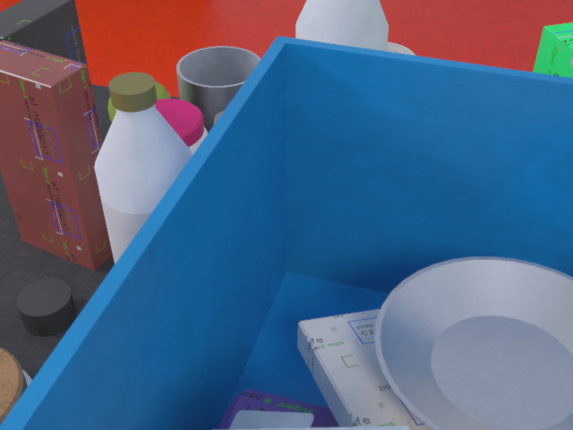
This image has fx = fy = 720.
Estimate depth: the box at pixel column 45, row 147.
a. 57 cm
b. 155 cm
c. 94 cm
d. 255 cm
-> a.
Farther one, point column 333, row 7 or the plate at pixel column 512, row 350?
a. point column 333, row 7
b. the plate at pixel column 512, row 350
-> a.
How far from the camera would you say point column 415, row 50 is?
a. 226 cm
b. 683 cm
c. 130 cm
d. 393 cm
-> a.
